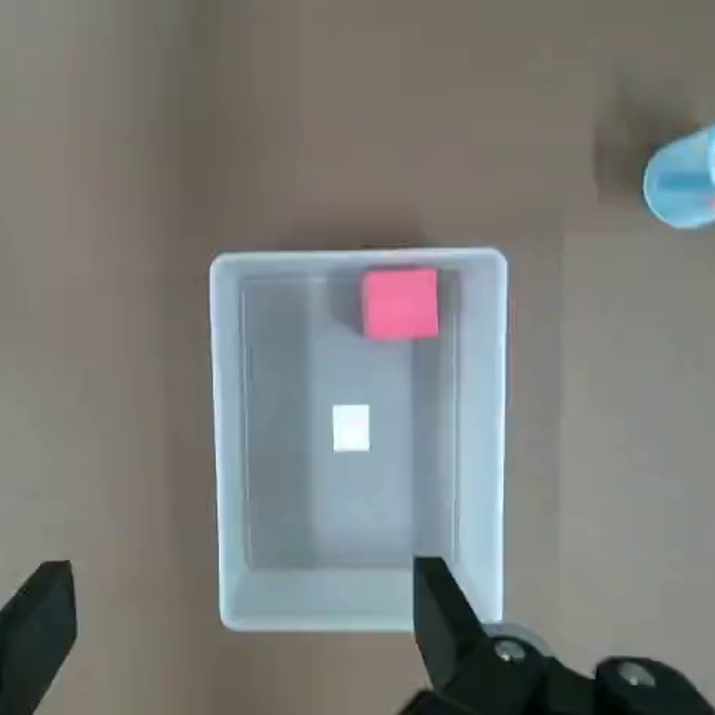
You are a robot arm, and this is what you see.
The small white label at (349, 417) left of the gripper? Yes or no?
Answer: no
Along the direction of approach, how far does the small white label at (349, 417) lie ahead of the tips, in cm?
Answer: 41.6 centimetres from the fingertips.
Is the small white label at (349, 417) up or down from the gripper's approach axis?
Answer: You'd move down.
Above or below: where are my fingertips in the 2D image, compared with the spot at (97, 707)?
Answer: In the 2D image, the fingertips are above the spot at (97, 707).
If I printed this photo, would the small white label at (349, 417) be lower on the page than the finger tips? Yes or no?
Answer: No.
